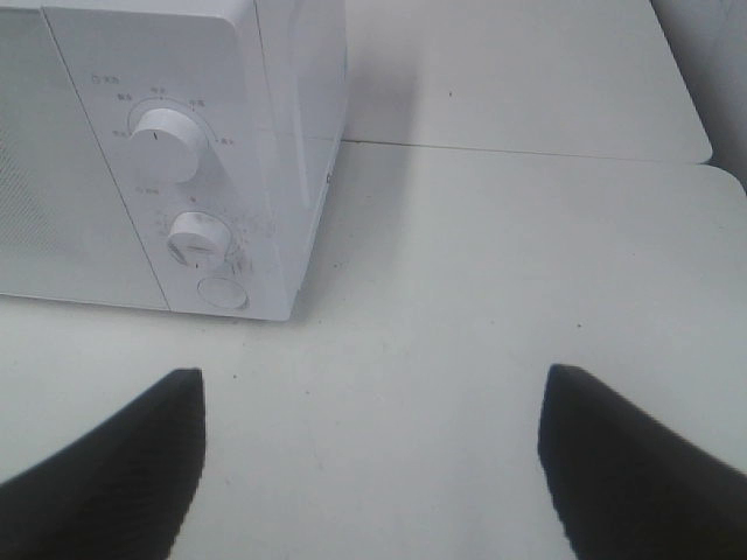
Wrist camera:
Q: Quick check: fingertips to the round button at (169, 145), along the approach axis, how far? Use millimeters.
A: 205 millimeters
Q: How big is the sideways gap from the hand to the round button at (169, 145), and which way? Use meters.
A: left 0.101 meters
